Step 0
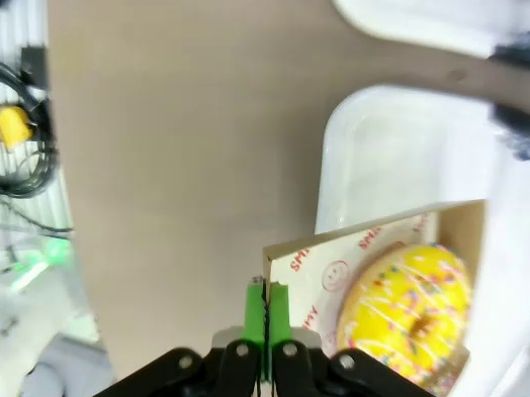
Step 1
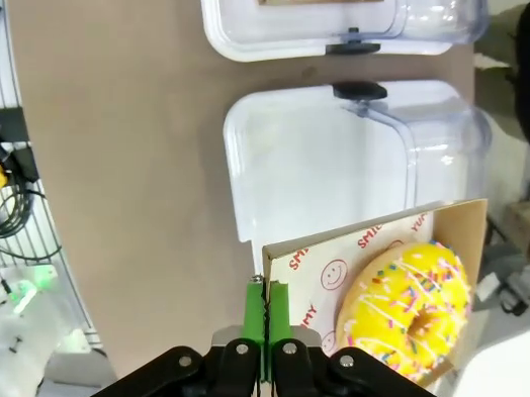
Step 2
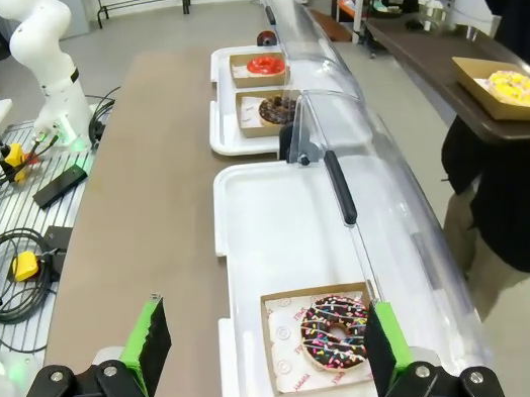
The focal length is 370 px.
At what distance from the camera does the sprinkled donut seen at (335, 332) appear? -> 16.1 in
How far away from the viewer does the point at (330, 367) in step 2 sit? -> 15.3 in
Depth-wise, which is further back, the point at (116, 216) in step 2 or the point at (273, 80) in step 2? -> the point at (273, 80) in step 2
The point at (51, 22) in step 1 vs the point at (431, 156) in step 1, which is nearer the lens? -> the point at (51, 22) in step 1
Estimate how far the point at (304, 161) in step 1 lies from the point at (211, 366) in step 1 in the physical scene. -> 14.4 in
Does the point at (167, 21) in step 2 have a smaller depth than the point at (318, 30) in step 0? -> nope
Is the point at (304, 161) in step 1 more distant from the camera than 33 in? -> nope
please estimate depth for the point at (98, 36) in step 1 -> 14.4 in
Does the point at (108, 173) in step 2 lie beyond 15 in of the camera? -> yep
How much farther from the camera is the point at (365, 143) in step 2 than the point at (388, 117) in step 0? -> 7.0 in
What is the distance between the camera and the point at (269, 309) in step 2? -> 18.2 in
